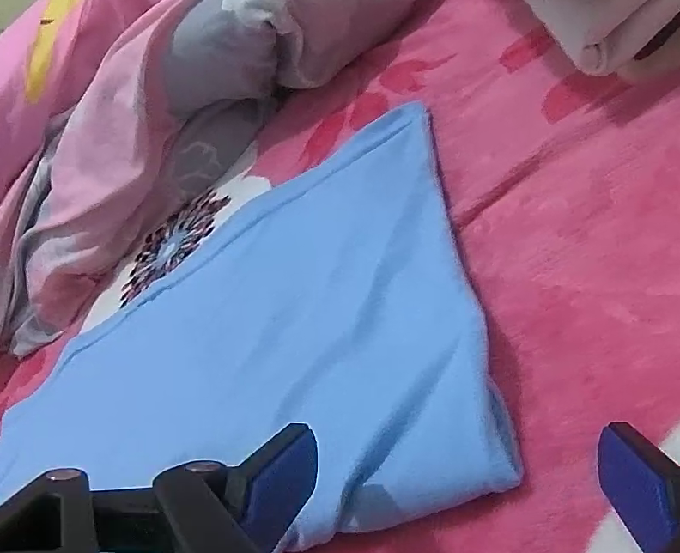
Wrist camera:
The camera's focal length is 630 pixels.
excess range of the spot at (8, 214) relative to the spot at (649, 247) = 43cm
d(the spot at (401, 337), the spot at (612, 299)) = 8cm
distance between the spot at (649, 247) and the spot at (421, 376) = 9cm
